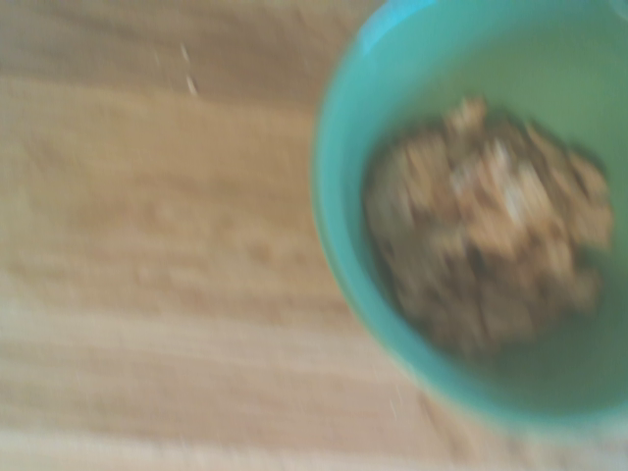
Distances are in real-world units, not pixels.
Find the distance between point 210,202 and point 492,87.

13.5 cm

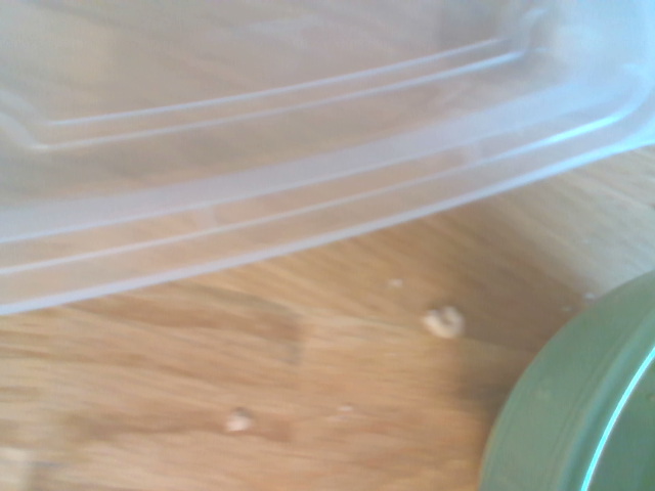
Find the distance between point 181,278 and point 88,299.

2.1 cm

